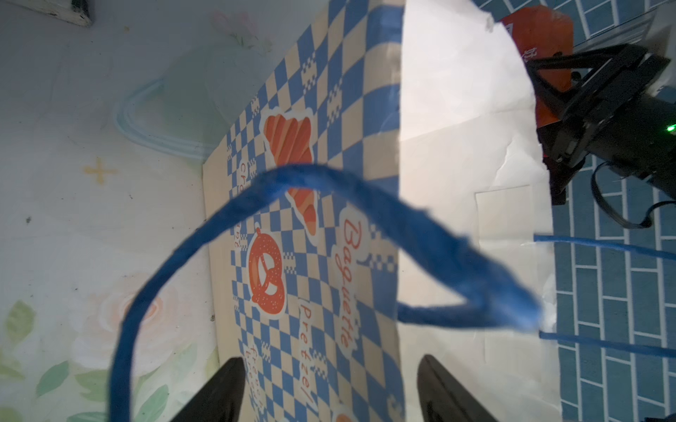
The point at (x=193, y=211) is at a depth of 27 cm.
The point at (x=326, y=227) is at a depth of 10 cm.
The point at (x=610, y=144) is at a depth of 21 cm.
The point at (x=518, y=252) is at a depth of 22 cm.
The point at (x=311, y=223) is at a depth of 11 cm.
